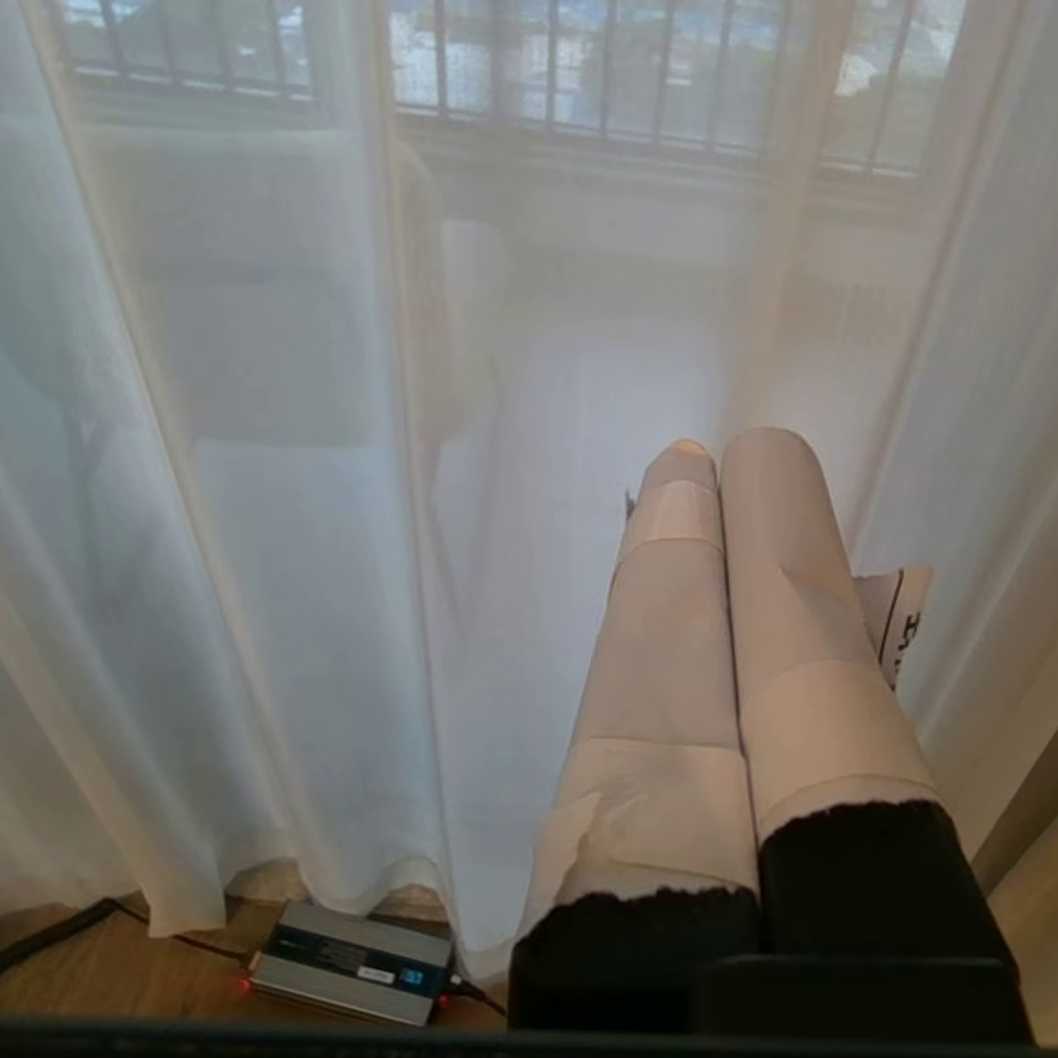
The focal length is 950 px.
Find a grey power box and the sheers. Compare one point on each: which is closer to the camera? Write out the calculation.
Grey power box: at (351, 963), depth ≈ 110.0 cm
Sheers: at (138, 515), depth ≈ 71.8 cm
Depths: 71.8 < 110.0
Closer to the camera: sheers
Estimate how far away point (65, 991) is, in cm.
106.9
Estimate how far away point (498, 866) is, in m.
1.006
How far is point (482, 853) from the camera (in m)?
0.994
